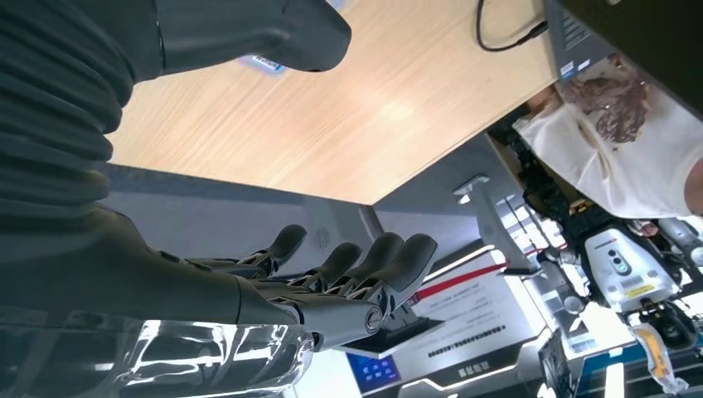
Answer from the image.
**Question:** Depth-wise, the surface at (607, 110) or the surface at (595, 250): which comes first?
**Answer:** The surface at (607, 110)

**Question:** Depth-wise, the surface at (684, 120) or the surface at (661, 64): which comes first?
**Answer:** The surface at (661, 64)

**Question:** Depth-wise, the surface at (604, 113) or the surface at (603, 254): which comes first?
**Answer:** The surface at (604, 113)

